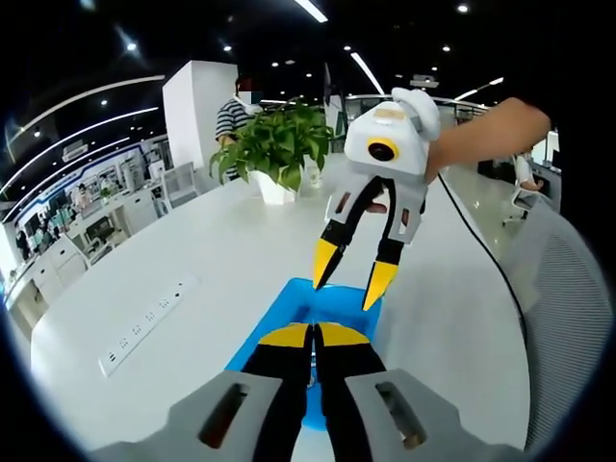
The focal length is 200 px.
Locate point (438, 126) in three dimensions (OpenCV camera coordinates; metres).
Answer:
(0.105, -0.088, 0.129)

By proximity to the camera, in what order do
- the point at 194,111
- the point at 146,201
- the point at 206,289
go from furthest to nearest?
the point at 194,111
the point at 146,201
the point at 206,289

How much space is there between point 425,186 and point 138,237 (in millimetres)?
925

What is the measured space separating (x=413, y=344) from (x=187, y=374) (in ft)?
0.969

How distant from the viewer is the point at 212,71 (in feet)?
7.283

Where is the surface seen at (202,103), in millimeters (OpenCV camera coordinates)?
(-1651, -1929, 2284)

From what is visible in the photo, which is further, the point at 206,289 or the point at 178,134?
the point at 178,134

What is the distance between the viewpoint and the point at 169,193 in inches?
75.41

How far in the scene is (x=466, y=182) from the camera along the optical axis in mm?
3228

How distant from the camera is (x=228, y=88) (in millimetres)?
2613

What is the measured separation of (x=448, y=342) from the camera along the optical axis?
0.189 m

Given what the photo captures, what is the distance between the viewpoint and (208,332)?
9.72 inches

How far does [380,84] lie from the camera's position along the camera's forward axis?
4.265 metres

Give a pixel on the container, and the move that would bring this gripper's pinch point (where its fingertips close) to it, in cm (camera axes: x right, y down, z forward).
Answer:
[332,301], offset (2.3, 3.4, 14.0)

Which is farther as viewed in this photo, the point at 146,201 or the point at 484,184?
the point at 484,184

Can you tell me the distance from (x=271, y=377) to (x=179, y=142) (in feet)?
11.952

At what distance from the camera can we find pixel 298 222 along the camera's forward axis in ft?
1.769

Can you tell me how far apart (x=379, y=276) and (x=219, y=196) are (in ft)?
2.927
